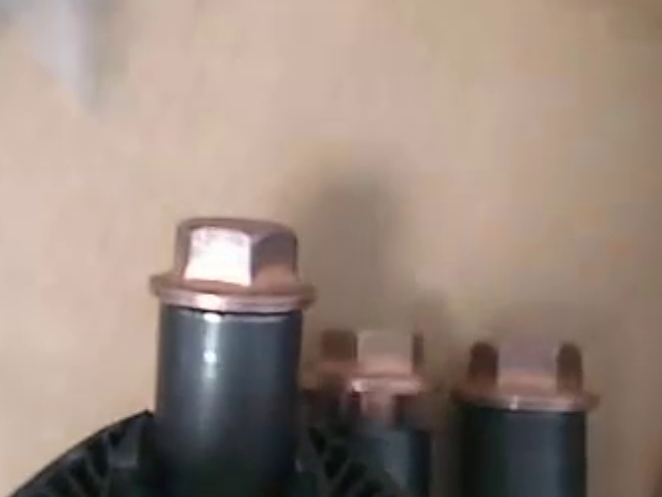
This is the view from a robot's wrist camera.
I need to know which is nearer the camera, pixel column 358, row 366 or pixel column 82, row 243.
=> Pixel column 358, row 366.
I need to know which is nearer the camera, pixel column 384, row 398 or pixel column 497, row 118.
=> Pixel column 384, row 398.
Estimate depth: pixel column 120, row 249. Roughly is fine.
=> 172 mm.
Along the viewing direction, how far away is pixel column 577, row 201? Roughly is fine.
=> 174 mm.
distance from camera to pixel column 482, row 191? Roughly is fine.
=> 174 mm.
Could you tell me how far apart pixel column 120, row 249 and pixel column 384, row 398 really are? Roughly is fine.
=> 61 mm.
